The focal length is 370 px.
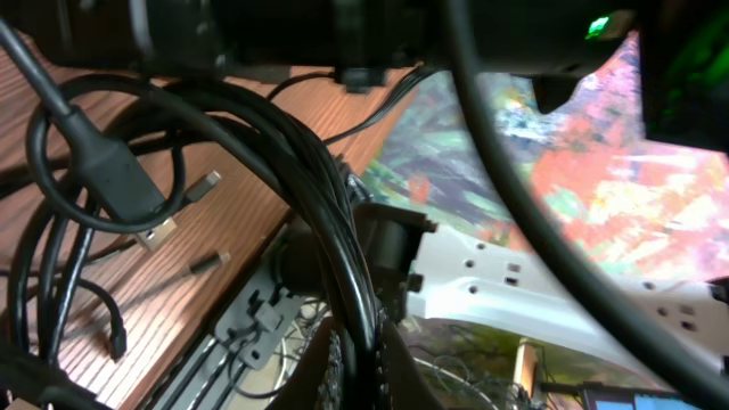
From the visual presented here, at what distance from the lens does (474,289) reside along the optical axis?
257 millimetres

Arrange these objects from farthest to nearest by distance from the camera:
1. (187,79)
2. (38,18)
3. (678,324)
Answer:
(678,324), (187,79), (38,18)

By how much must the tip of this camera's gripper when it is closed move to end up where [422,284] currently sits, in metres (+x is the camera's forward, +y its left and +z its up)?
(0.163, -0.040, -0.021)

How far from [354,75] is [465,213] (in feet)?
3.152

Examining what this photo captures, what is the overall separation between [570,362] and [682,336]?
131.8cm

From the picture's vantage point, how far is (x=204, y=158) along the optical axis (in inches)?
12.89

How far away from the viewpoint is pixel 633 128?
2.278 ft

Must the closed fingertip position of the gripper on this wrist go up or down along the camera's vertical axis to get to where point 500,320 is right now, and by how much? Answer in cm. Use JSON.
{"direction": "down", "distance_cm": 4.5}

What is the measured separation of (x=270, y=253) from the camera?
13.72 inches

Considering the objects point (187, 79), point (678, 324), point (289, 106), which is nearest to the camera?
point (187, 79)

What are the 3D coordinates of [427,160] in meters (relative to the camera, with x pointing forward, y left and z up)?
(0.956, -0.160, 0.118)

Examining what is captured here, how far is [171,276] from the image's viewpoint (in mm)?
300

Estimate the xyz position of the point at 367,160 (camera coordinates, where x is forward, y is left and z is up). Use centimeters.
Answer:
(53.2, -0.3, 6.5)

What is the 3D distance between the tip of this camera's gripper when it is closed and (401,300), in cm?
16.9

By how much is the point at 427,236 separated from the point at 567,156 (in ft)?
2.143

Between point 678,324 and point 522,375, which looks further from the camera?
point 522,375

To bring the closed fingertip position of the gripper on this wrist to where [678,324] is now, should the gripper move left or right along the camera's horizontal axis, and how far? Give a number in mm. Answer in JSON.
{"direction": "right", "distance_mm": 196}

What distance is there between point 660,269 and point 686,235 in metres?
0.114

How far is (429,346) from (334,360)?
1.688 meters

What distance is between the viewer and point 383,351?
0.073m

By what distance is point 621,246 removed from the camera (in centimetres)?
87.4

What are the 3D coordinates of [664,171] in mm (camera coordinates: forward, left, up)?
(726, -593, 68)

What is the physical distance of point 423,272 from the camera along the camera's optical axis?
0.263 m

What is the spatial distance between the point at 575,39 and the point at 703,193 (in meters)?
0.883

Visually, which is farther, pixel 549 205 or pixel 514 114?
pixel 549 205

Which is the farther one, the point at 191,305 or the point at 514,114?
the point at 514,114

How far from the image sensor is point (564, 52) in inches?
3.68
